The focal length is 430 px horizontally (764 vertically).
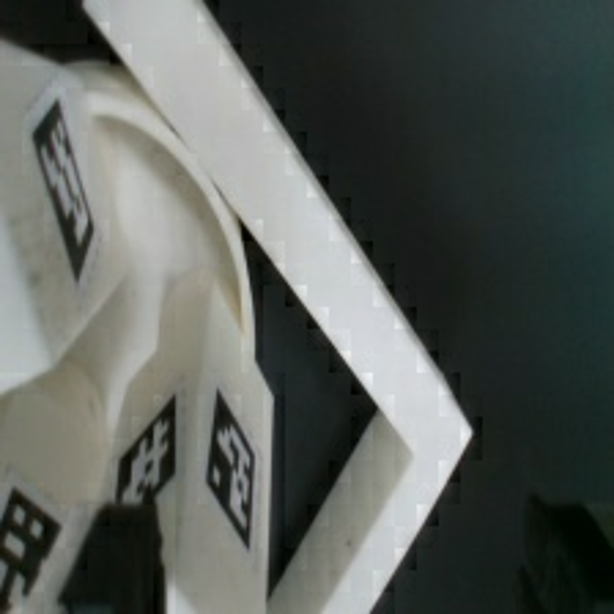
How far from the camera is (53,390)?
144mm

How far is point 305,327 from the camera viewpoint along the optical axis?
7.63 inches

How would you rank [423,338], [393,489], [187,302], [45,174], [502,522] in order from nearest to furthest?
[45,174]
[187,302]
[393,489]
[423,338]
[502,522]

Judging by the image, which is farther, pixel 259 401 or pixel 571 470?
pixel 571 470

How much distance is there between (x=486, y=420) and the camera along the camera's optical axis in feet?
0.757

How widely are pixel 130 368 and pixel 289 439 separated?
0.242 ft

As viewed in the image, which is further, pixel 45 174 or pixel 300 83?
pixel 300 83

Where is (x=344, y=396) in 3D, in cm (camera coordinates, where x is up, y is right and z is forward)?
(-2.5, 1.6, 20.7)

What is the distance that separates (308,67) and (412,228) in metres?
0.062

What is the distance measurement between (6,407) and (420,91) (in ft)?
0.521

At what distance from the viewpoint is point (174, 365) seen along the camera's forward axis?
5.20 inches

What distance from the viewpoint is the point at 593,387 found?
24.2cm

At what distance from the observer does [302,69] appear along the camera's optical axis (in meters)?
0.165

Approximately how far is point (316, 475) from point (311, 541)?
19 millimetres

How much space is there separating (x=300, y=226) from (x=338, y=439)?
0.086 meters

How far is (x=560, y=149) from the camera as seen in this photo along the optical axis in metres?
0.199

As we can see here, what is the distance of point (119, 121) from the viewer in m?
0.144

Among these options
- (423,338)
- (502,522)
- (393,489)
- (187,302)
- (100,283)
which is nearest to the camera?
(100,283)

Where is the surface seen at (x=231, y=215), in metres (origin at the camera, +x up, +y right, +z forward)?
(0.016, -0.026, 0.143)

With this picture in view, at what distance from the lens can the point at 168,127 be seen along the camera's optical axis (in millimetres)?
132

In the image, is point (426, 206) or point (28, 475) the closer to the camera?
point (28, 475)

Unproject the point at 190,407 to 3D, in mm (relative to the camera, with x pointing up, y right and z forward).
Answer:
(-16, -33, 117)
